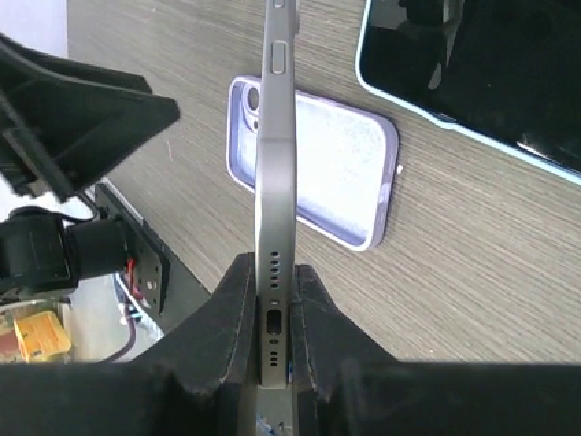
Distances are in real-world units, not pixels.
Input: Determine the distance from point column 182, row 41 to point column 343, row 40. No need to be exact.
Output: 8in
Input: Determine the distance from point column 470, row 350 to point column 239, row 80. No need to be exact.
Output: 9in
Input: Determine the distance from point column 235, row 146 to point column 539, row 174. No need to be exact.
Output: 9in
Input: What's the depth to point column 235, row 146? No need to be exact.
Output: 15in
Input: How much distance separates the camera from point column 503, row 181? No need to be exact.
Output: 9in
Input: Do you think point column 239, row 80 or point column 539, row 174 is closer to the camera?
Output: point column 539, row 174
Input: Which of point column 343, row 40 and point column 182, row 41 is at the front, depth-wise?
Output: point column 343, row 40
